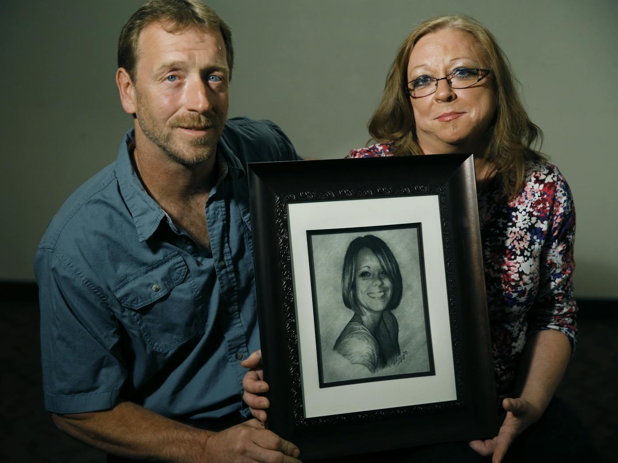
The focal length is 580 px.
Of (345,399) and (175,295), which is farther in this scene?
(175,295)

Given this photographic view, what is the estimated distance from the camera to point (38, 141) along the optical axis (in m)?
3.52

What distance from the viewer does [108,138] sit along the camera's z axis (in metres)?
3.44

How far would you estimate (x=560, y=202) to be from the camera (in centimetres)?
140

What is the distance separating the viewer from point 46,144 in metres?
3.53

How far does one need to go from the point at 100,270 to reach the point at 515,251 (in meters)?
0.95

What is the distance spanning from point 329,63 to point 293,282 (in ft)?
7.40

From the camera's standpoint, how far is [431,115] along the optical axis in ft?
4.40

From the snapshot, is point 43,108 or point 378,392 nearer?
point 378,392

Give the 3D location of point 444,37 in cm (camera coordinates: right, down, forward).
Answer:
(31, -45, 135)

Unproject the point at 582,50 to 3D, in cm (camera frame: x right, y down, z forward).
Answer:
(143, -95, 305)

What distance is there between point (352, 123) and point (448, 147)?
1.86m

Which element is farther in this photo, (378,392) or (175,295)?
(175,295)

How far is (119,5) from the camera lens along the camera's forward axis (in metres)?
3.16

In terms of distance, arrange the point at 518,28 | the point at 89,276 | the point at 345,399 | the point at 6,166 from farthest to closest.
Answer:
the point at 6,166, the point at 518,28, the point at 89,276, the point at 345,399

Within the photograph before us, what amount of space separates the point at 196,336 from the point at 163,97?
1.82 ft

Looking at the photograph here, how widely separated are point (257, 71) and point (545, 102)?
154cm

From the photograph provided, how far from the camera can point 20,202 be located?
3645 mm

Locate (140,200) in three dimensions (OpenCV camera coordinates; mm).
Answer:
(-386, -70, 1335)

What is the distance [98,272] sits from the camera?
4.26ft

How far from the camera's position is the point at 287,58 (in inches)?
123

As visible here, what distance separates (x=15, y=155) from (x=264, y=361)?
10.2 feet

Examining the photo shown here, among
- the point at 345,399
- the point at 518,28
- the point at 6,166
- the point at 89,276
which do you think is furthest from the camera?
the point at 6,166
